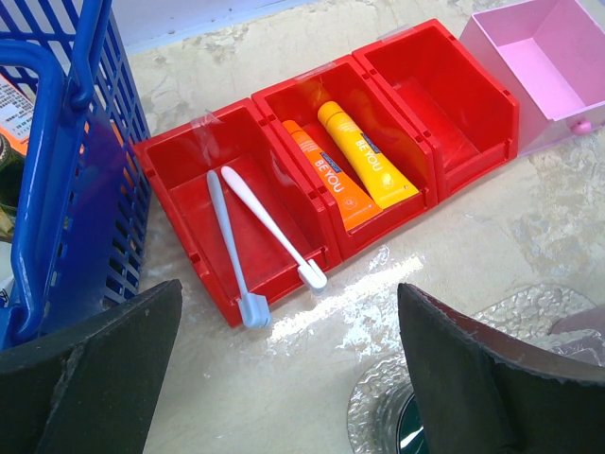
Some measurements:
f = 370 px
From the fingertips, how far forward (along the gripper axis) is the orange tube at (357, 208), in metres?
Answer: Roughly 0.173m.
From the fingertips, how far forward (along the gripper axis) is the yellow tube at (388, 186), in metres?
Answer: Roughly 0.197m.
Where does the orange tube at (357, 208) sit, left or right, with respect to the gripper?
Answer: Right.
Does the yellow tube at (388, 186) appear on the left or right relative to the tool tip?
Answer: Right.
